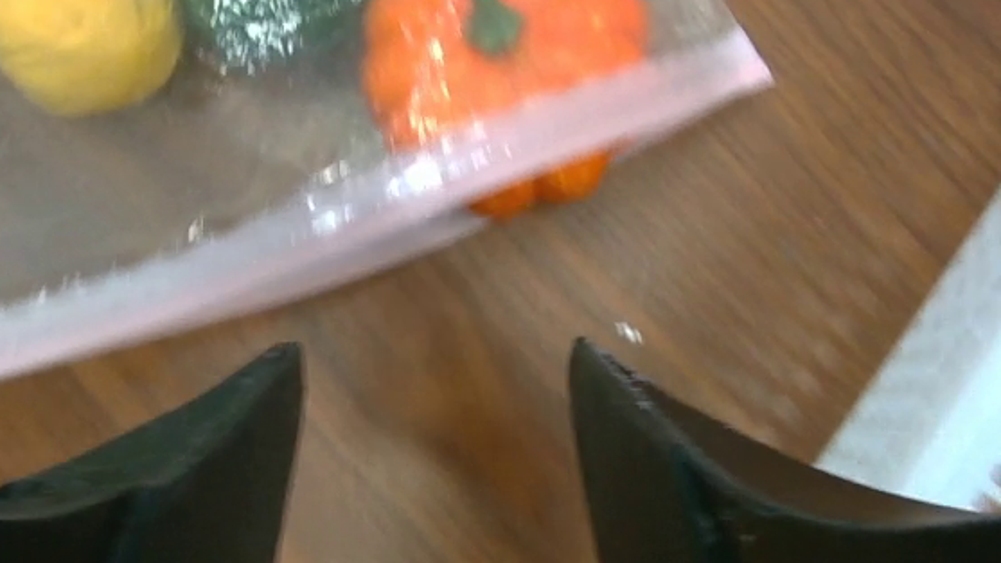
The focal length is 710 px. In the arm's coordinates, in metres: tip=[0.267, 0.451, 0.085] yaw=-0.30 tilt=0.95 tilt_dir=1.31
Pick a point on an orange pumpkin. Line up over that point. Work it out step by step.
Orange pumpkin: at (480, 54)
Where the gripper would land: (448, 345)
Offset right in the picture ≈ 0.011 m
Offset up in the picture ≈ 0.070 m
Picture right, in the arm's axes = (cos(yaw), sin(yaw)) = (cos(-0.30), sin(-0.30)) = (0.955, -0.296)
Picture up, in the arm's axes = (-sin(yaw), cos(yaw)) = (0.296, 0.955)
Move = offset right * picture right + offset up * picture up = 0.011 * (0.955, -0.296) + 0.070 * (0.296, 0.955) = (0.031, 0.064) m
New position = tip + move = (0.267, 0.451) + (0.031, 0.064) = (0.298, 0.515) m
Distance to move = sqrt(0.031^2 + 0.064^2) = 0.071 m
Lined up before the move (within 0.02 m)? 0.071 >= 0.02, so no
